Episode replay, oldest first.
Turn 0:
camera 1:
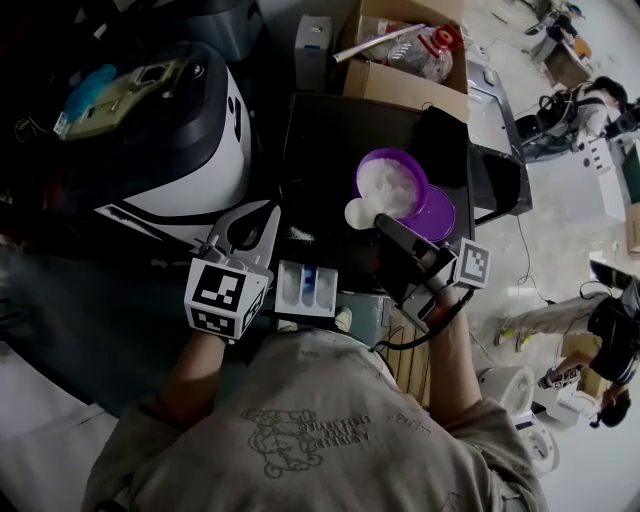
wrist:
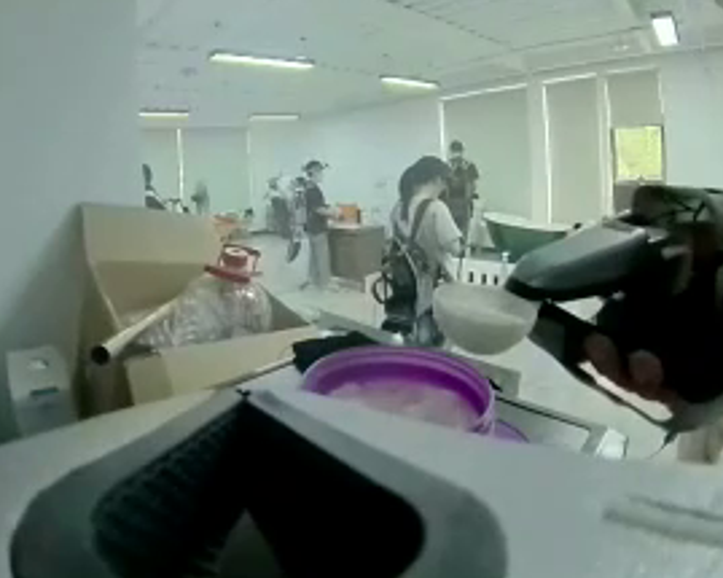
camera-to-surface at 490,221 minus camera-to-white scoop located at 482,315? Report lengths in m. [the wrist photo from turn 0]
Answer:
5.08 meters
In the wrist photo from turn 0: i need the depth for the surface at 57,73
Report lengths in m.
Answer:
0.94 meters
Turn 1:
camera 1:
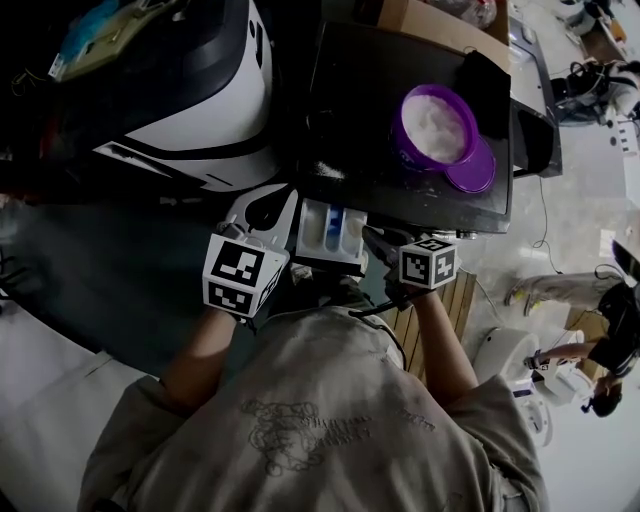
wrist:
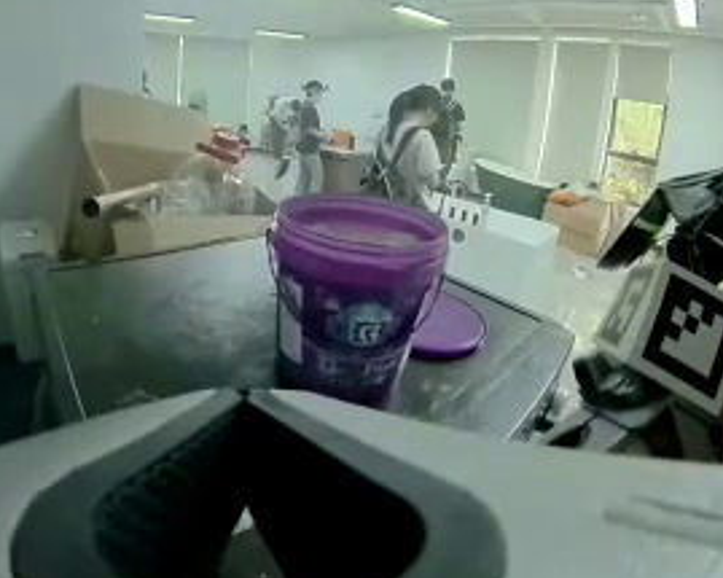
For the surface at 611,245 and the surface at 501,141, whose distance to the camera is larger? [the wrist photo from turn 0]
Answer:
the surface at 501,141
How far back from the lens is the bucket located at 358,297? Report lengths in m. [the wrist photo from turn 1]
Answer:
0.34 meters
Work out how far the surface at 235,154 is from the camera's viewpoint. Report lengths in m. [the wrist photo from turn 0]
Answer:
5.17 meters
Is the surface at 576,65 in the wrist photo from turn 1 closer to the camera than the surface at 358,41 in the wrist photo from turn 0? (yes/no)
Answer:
no
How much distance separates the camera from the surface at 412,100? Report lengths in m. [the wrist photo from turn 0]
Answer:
5.21 meters
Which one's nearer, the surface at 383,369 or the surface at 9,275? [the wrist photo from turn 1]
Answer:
the surface at 383,369
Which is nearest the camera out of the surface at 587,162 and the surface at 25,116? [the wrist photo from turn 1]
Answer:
the surface at 25,116
